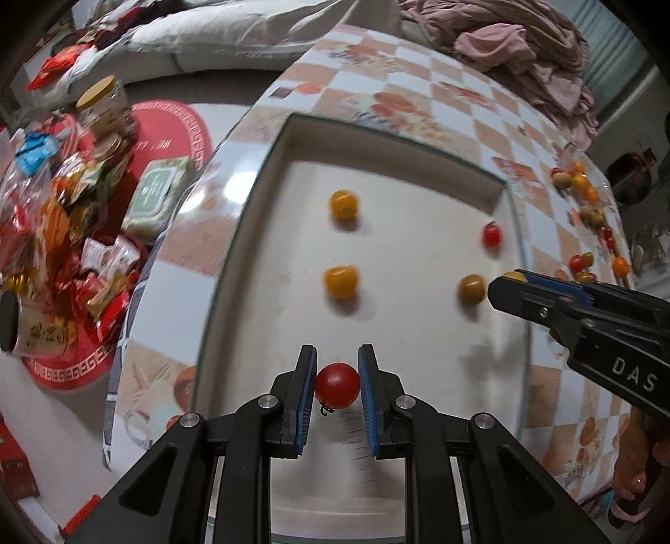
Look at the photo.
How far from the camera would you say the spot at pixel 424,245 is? 19 centimeters
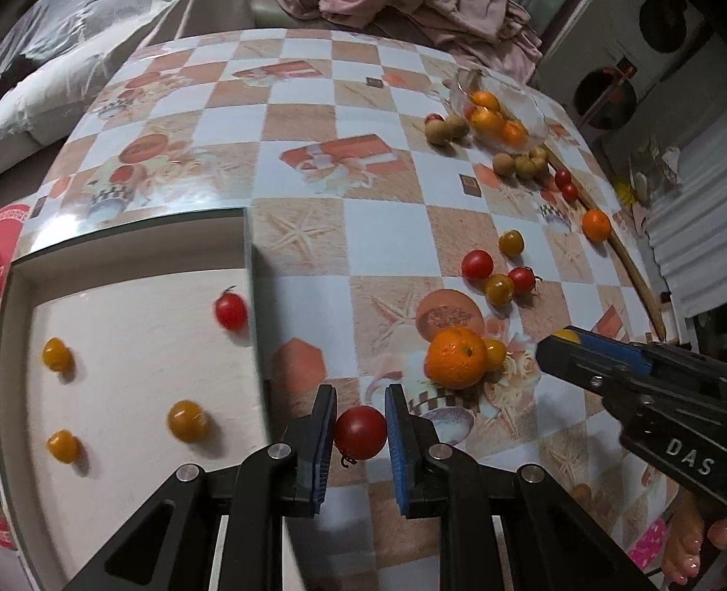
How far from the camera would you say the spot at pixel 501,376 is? 19 centimeters
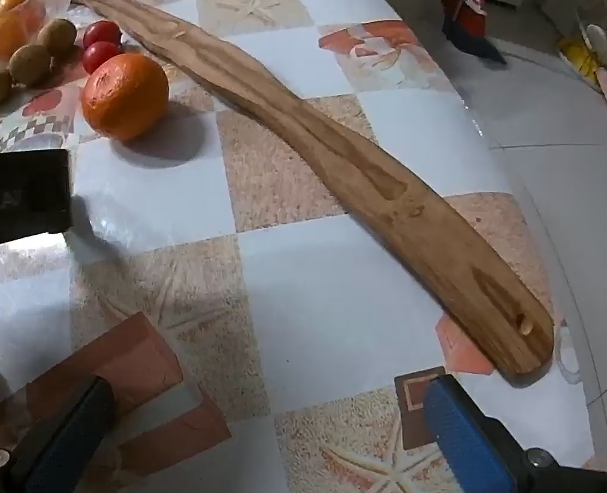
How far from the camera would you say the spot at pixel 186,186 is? 13 centimeters
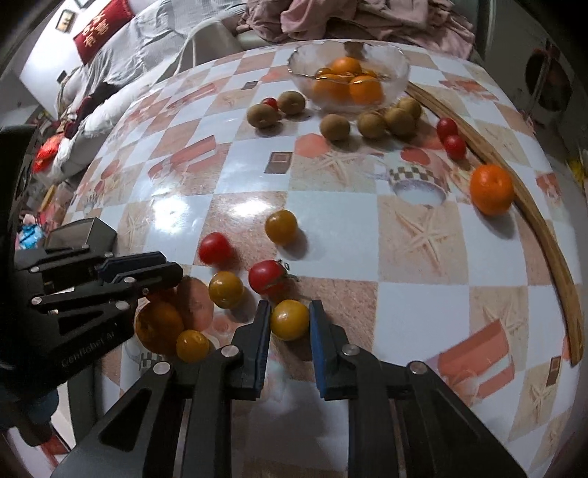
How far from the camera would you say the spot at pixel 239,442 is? 11 centimeters
